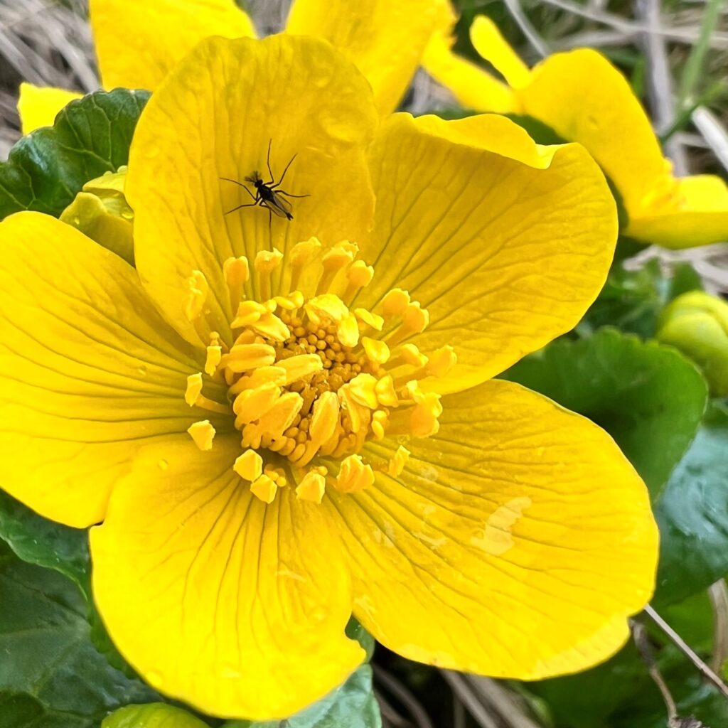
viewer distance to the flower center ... 8 centimeters
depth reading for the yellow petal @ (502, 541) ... 8 centimeters
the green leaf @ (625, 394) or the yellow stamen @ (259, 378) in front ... The yellow stamen
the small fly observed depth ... 8 centimeters
